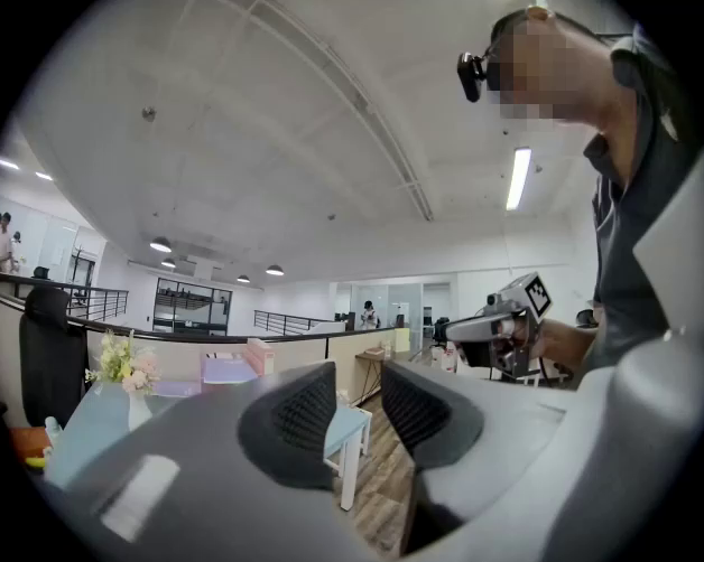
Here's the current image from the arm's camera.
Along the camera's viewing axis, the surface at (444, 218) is 11.3 feet out.
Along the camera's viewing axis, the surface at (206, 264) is 16.7 feet out.
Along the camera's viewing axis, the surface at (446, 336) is 0.7 feet out.
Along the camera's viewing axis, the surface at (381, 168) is 8.3 feet out.
